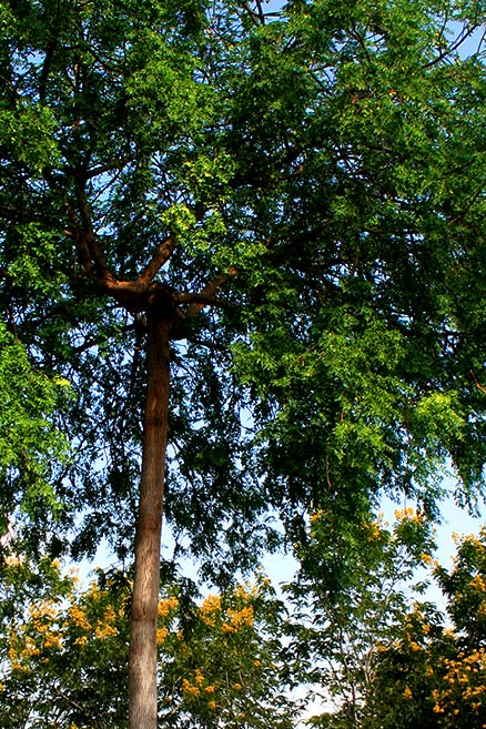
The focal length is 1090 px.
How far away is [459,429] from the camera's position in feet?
33.9

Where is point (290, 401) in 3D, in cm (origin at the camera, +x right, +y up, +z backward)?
(44, -36, -1052)

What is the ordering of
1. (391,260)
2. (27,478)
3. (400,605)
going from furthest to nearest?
(400,605)
(391,260)
(27,478)

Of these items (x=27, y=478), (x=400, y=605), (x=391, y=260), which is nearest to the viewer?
(x=27, y=478)

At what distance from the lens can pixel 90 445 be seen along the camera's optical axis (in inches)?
551

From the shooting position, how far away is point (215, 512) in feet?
45.5

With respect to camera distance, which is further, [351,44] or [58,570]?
[58,570]

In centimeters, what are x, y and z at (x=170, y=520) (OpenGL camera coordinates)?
(-93, -201, -1379)

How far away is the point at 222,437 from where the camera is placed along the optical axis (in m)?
13.8

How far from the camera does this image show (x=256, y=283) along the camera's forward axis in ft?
35.3

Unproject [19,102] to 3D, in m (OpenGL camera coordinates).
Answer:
(-2.18, 2.53, -10.73)

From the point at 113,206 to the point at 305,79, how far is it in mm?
2371

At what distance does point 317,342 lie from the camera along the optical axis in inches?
429

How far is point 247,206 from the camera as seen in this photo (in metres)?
11.7

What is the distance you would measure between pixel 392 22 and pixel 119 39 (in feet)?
8.59

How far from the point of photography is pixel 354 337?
35.0ft

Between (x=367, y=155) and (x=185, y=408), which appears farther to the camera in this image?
(x=185, y=408)

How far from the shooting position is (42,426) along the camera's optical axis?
386 inches

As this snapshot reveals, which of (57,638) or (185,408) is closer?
(185,408)

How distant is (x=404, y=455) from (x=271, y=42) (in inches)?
172

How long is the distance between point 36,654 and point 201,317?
9509 millimetres

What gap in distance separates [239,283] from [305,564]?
3137 millimetres

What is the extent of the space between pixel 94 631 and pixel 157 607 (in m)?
9.74
